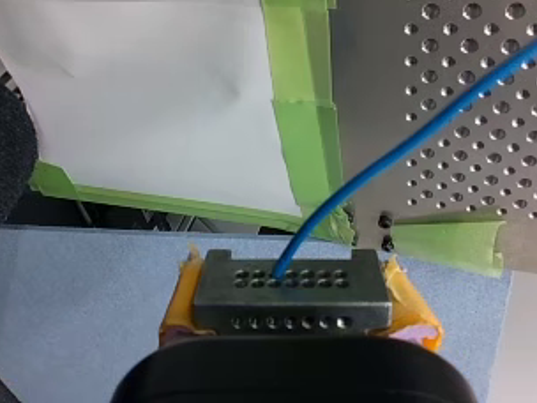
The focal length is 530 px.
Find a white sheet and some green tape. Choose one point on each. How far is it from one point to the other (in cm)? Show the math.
White sheet: pixel (142, 73), depth: about 38.4 cm
Green tape: pixel (454, 244), depth: about 39.8 cm
Offset across the image: about 26.1 cm
Depth offset = 39.8 - 38.4 = 1.4 cm
Straight-line distance = sqrt(offset across the image^2 + depth offset^2) = sqrt(26.1^2 + 1.4^2) = 26.1 cm
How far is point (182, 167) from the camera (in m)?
0.45
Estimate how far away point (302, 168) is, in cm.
39.9
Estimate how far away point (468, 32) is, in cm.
27.7
